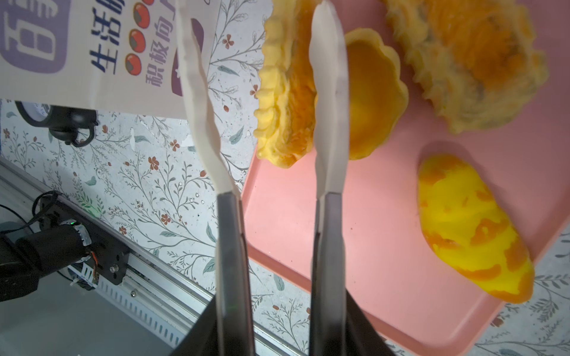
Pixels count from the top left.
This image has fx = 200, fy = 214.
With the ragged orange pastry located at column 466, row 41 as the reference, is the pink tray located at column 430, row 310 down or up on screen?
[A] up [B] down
B
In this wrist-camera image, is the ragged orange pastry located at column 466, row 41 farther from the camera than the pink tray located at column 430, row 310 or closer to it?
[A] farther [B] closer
B
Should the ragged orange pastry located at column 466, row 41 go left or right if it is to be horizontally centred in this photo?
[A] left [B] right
A
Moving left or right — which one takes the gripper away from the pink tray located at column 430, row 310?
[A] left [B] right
A
